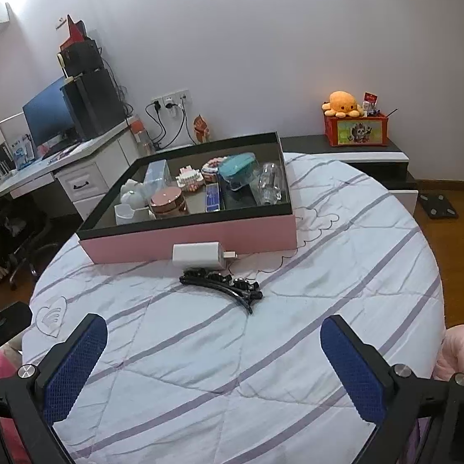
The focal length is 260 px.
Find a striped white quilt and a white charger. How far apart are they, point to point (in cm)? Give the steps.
Striped white quilt: at (217, 355), depth ~ 20.2 cm
White charger: at (198, 254), depth ~ 25.9 cm
Difference across the image ~ 8.5 cm
Depth difference = 25.9 - 20.2 = 5.7 cm
Total distance = sqrt(difference across the image**2 + depth difference**2) = sqrt(8.5**2 + 5.7**2) = 10.2 cm
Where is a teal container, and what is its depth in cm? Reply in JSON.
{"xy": [236, 166], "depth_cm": 34.2}
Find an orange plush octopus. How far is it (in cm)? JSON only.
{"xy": [341, 104], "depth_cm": 98.0}
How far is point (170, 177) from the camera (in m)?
0.405
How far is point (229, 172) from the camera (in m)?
0.343
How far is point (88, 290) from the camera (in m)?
0.306
